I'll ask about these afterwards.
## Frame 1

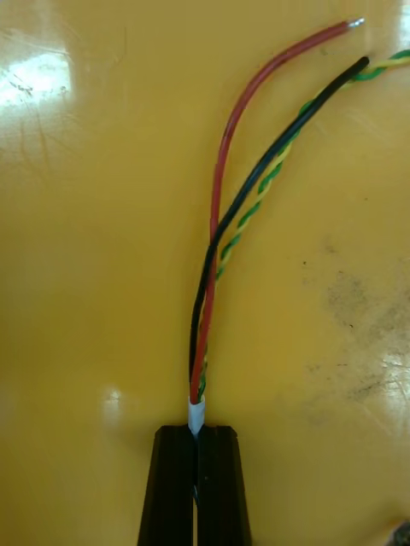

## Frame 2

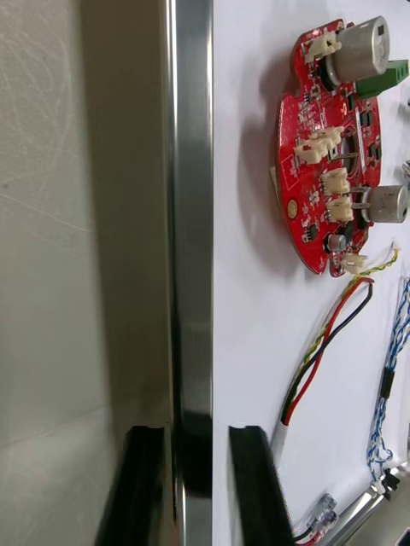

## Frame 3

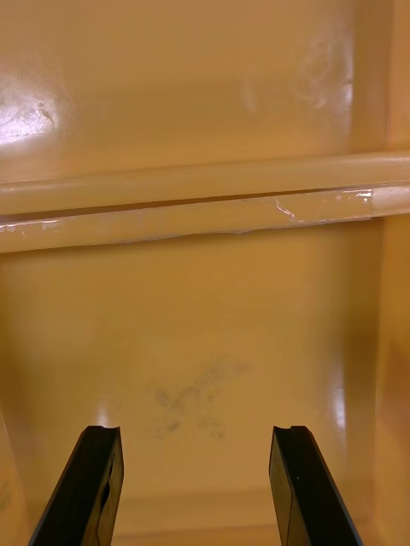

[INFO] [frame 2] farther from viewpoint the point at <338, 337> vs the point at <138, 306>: the point at <338, 337>
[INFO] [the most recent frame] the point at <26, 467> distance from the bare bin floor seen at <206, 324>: 19.9 cm
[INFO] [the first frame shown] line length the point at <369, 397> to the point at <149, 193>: 8.1 cm
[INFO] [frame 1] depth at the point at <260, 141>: 7.3 cm
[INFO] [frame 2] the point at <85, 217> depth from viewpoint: 9.0 cm
